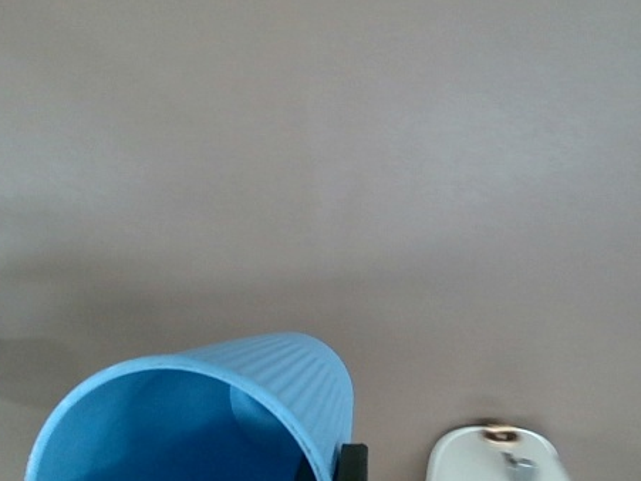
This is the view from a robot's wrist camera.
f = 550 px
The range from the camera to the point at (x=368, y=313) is 23.6 inches.
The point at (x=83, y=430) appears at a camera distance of 6.3 inches.
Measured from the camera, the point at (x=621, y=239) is 21.7 inches away.
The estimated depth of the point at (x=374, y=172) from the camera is 23.2 inches.
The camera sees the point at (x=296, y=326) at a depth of 24.2 inches.
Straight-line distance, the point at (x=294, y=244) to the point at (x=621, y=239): 13.7 inches.
